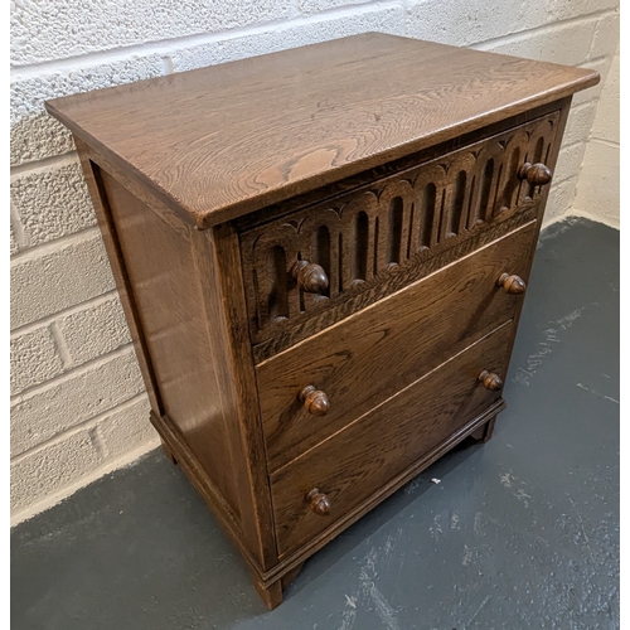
Input: I need to know which is nearer the camera, the top drawer at x=384, y=233 or the bottom drawer at x=384, y=442.
Output: the top drawer
Input: Which is closer to the camera if you compare the middle drawer at x=384, y=348 and the painted brick at x=290, y=38?
Output: the middle drawer
